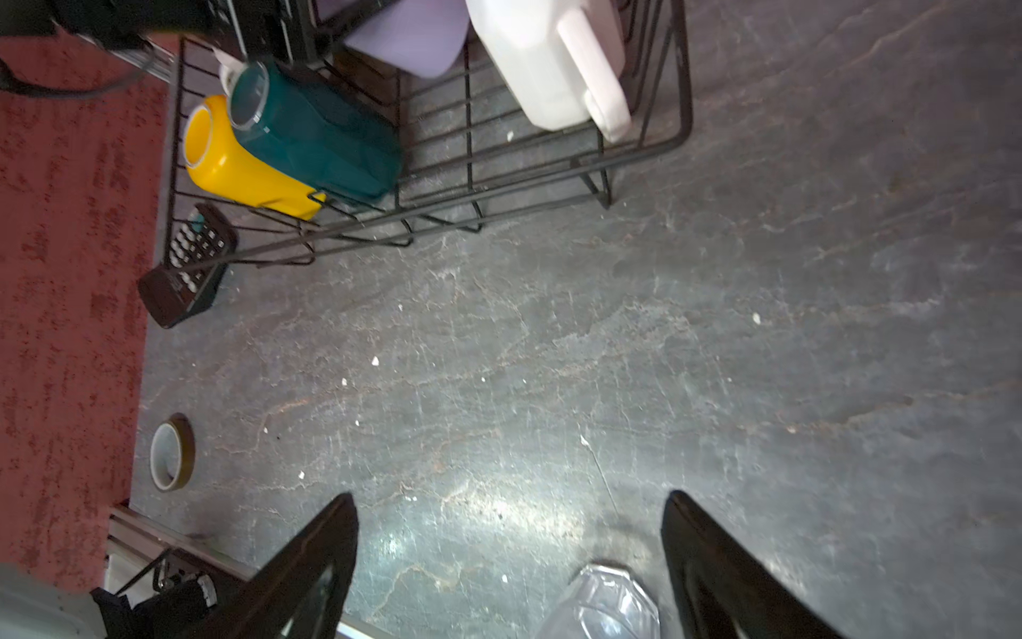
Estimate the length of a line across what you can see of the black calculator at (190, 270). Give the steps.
Actual size ≈ 15.9 cm
Edge pixels: (155, 320), (226, 219)
Size in pixels = √((226 - 155)² + (320 - 219)²) = 123 px
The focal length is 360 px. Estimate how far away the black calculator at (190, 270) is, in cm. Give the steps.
Depth = focal length × actual size / size in pixels = 360 × 15.9 / 123 = 46.5 cm
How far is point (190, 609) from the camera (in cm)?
40.8
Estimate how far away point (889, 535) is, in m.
0.195
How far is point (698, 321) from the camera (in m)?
0.243
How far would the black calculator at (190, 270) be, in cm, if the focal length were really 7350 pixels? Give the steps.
Depth = focal length × actual size / size in pixels = 7350 × 15.9 / 123 = 950.1 cm
